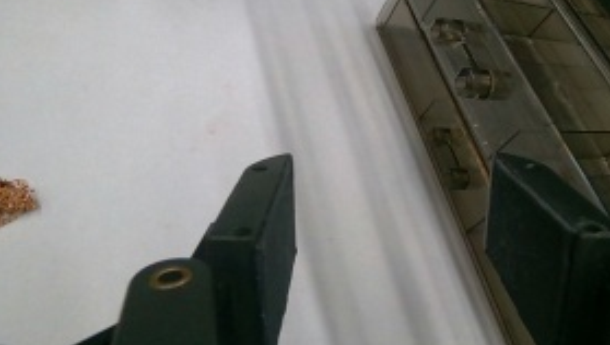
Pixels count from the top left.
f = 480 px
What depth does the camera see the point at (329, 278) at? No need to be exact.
I'd estimate 20 centimetres.
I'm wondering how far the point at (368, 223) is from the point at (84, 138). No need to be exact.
13 centimetres or so.
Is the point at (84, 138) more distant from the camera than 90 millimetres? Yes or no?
Yes
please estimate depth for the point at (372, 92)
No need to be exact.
It's about 27 centimetres away.
